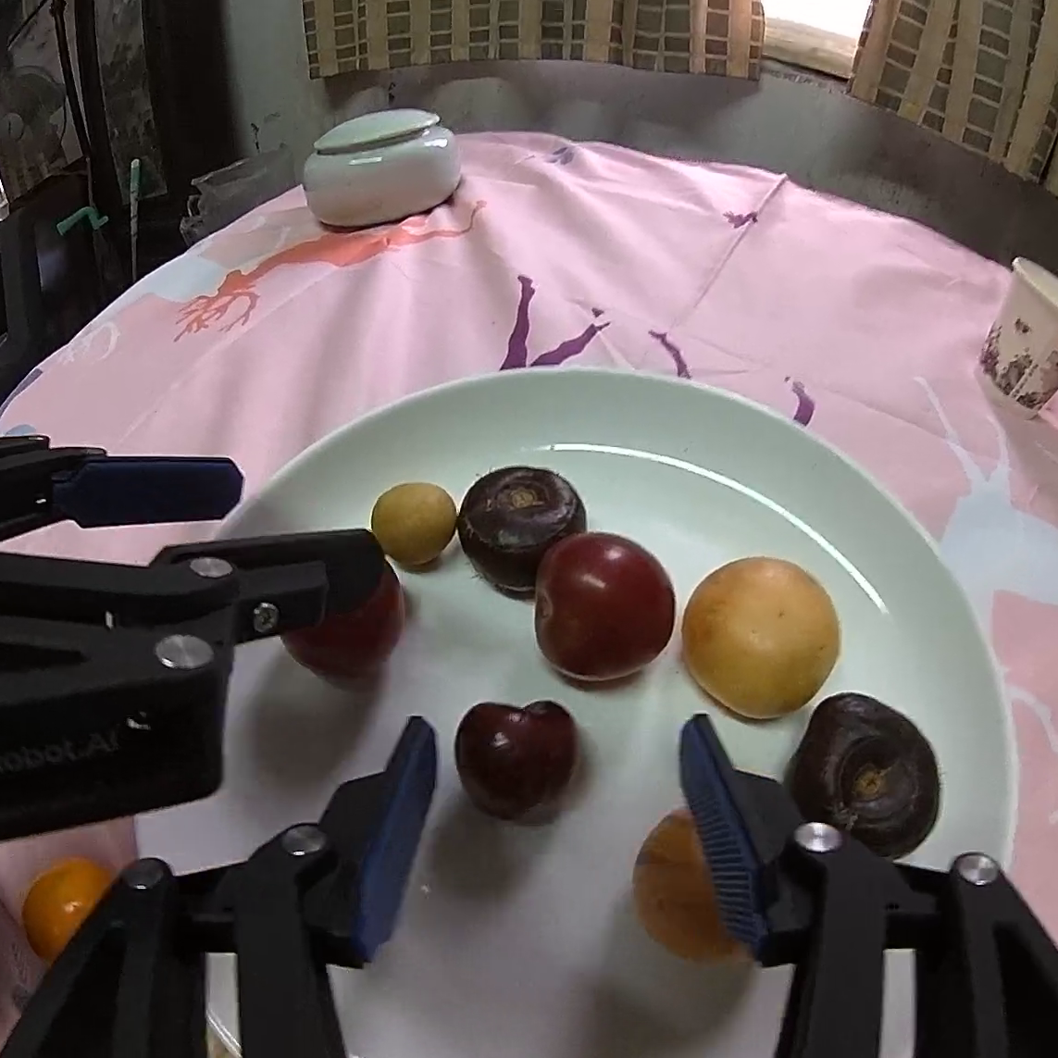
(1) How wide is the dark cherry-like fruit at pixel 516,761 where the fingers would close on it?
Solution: Roughly 3 cm.
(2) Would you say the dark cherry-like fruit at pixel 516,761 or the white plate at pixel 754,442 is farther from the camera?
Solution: The white plate.
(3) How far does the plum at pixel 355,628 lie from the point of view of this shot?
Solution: Roughly 14 cm.
